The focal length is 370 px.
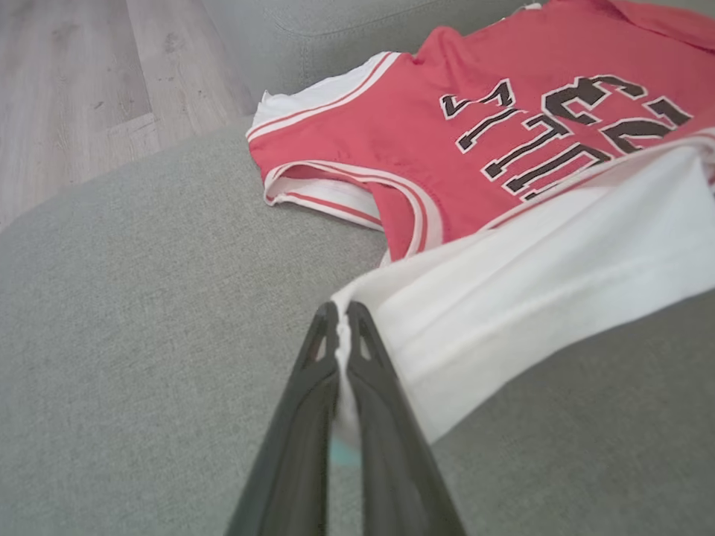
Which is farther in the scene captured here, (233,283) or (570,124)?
(570,124)

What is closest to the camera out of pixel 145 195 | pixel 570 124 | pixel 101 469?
pixel 101 469

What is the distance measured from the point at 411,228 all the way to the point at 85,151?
1072 millimetres

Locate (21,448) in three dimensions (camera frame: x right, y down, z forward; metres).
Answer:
(-0.189, 0.101, 0.185)

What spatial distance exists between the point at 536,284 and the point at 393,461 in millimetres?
79

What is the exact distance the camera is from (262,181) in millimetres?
265

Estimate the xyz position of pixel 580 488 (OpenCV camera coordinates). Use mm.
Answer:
(97, 96, 154)

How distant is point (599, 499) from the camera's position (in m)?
0.151

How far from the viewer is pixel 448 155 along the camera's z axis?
0.834 feet

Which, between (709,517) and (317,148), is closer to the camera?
(709,517)

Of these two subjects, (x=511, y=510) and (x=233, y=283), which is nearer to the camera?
(x=511, y=510)

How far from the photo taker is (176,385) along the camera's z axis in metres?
0.191

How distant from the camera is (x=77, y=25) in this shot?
1356 mm

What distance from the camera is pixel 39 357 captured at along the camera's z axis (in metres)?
0.213

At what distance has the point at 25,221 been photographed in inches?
11.81

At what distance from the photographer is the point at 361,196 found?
0.241 m

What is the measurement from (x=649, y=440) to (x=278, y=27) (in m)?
0.579

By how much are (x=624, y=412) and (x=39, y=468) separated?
0.978 feet

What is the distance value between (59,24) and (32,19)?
218 mm

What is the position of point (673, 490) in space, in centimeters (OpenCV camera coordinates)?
(13.7, 9.6, 15.1)

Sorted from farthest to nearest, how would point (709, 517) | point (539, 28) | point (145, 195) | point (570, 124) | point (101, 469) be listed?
1. point (539, 28)
2. point (145, 195)
3. point (570, 124)
4. point (101, 469)
5. point (709, 517)

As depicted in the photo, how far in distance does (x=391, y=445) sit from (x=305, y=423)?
1.6 centimetres

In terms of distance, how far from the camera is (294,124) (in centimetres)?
29.1
